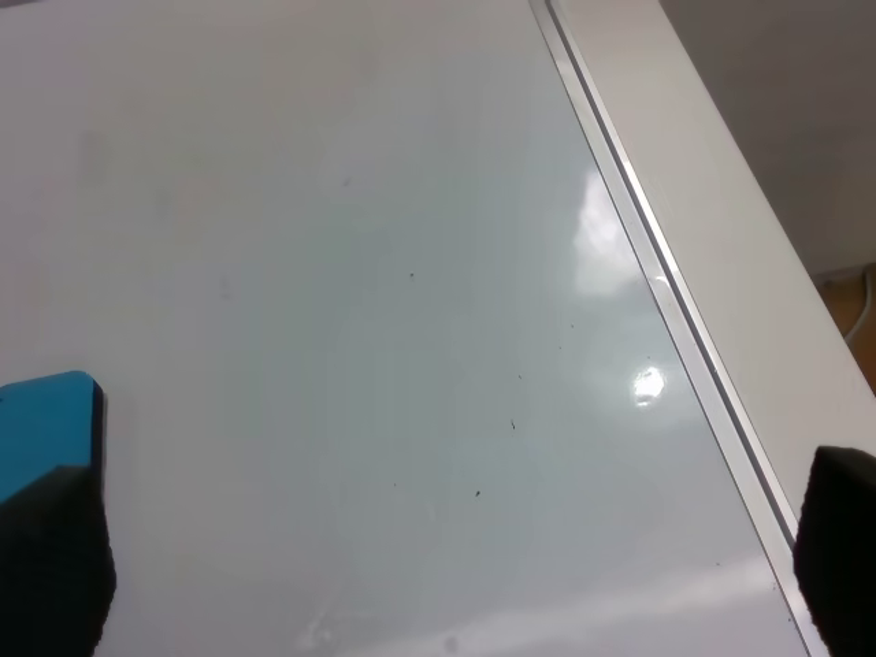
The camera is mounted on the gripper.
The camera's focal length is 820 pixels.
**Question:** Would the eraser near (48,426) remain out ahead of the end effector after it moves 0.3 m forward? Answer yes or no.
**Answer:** no

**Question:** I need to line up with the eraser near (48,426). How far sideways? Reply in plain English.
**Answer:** The left-right offset of the eraser near (48,426) with respect to the end effector is 18.4 cm to the left.

